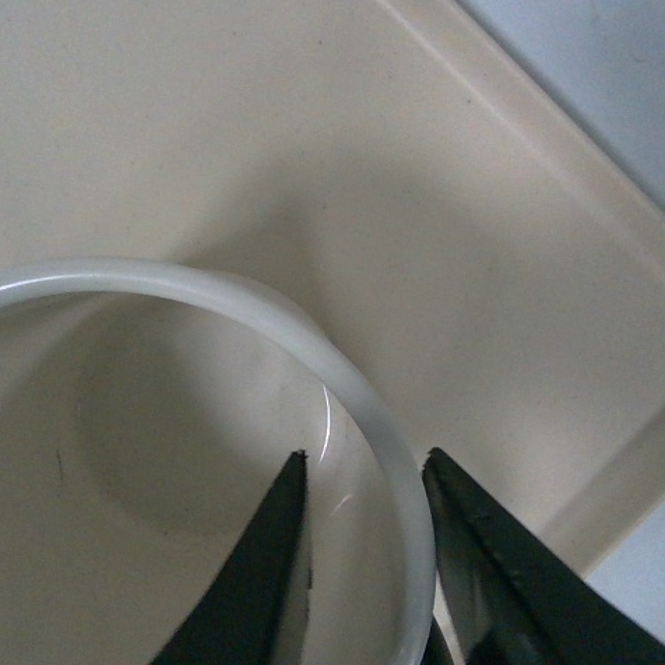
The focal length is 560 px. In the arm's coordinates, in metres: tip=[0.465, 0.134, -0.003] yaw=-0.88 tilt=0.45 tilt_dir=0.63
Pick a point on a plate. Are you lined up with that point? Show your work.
Plate: pixel (520, 245)
Spot straight below the gripper: (317, 398)
Gap right in the image ≈ 0.060 m
Gap up in the image ≈ 0.045 m
Image right, in the arm's axes = (cos(yaw), sin(yaw)) = (cos(-0.88), sin(-0.88)) = (0.637, -0.771)
Image up, in the arm's axes = (-sin(yaw), cos(yaw)) = (0.771, 0.637)
Move = gap right · image right + gap up · image up = 0.060 · (0.637, -0.771) + 0.045 · (0.771, 0.637) = (0.073, -0.018) m
Goal = tip + move = (0.465, 0.134) + (0.073, -0.018) = (0.538, 0.116) m
Distance to move = √(0.073² + (-0.018)²) = 0.075 m
Lined up (within 0.02 m)? 0.075 ≥ 0.02, so no
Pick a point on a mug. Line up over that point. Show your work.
Mug: pixel (129, 456)
Spot straight below the gripper: (317, 398)
Gap right in the image ≈ -0.054 m
Gap up in the image ≈ -0.016 m
Image right, in the arm's axes = (cos(yaw), sin(yaw)) = (cos(-0.88), sin(-0.88)) = (0.637, -0.771)
Image up, in the arm's axes = (-sin(yaw), cos(yaw)) = (0.771, 0.637)
Move = gap right · image right + gap up · image up = -0.054 · (0.637, -0.771) + (-0.016) · (0.771, 0.637) = (-0.047, 0.031) m
Goal = tip + move = (0.465, 0.134) + (-0.047, 0.031) = (0.418, 0.165) m
Distance to move = √((-0.047)² + 0.031²) = 0.056 m
Lined up already (within 0.02 m)? 0.056 ≥ 0.02, so no
